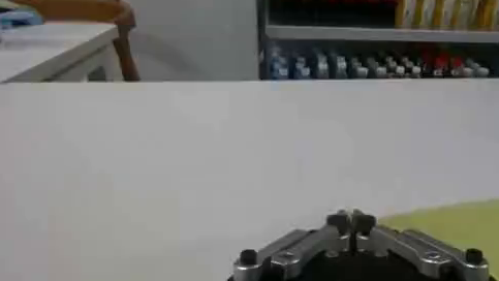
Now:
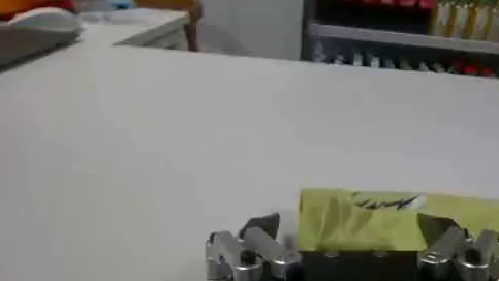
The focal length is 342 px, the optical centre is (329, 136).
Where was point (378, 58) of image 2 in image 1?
[343, 57]
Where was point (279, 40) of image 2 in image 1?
[230, 48]
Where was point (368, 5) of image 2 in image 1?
[329, 0]
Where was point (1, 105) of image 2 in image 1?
out of view
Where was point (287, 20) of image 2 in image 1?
[235, 22]
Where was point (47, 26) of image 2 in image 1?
out of view
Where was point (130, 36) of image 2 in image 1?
[34, 65]
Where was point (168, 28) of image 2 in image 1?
[92, 47]
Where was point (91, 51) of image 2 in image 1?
out of view
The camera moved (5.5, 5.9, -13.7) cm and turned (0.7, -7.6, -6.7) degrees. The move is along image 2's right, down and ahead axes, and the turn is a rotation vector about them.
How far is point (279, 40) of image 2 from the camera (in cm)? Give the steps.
In image 1: (230, 48)
Lens distortion: small
With the camera's turn undone = (230, 48) rotated by (-0.7, 7.6, 6.7) degrees = (288, 47)
Disparity in x = 288 - 279 = 9 px, too small to triangulate
Depth ≈ 185.5 cm
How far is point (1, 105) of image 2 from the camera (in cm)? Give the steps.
In image 1: out of view, so can't triangulate
Depth ≈ 36.1 cm
